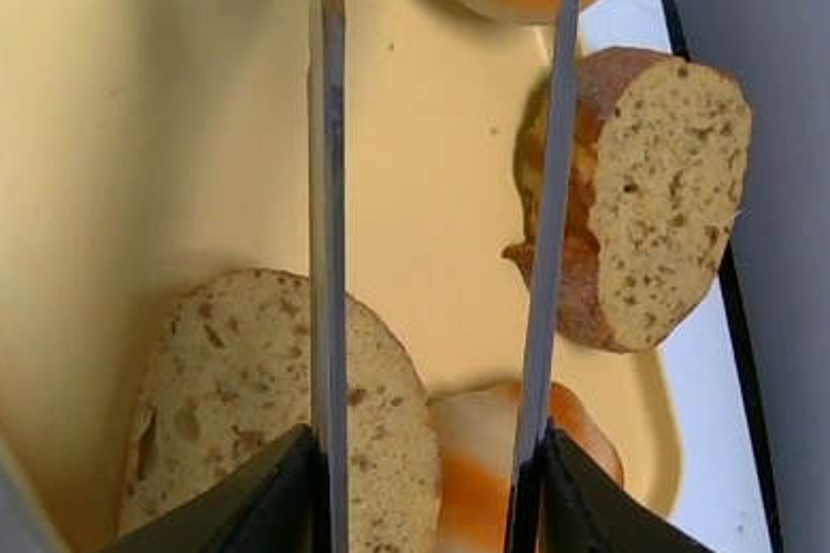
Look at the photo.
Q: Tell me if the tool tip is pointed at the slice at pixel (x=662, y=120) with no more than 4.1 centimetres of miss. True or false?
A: False
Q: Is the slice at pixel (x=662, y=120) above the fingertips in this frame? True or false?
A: True.
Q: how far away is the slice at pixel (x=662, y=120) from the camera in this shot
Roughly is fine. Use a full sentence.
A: From the lens, the slice at pixel (x=662, y=120) is about 28 centimetres away.
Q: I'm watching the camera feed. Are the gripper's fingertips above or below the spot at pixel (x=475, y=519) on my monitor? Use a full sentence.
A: In the camera image, the gripper's fingertips are above the spot at pixel (x=475, y=519).
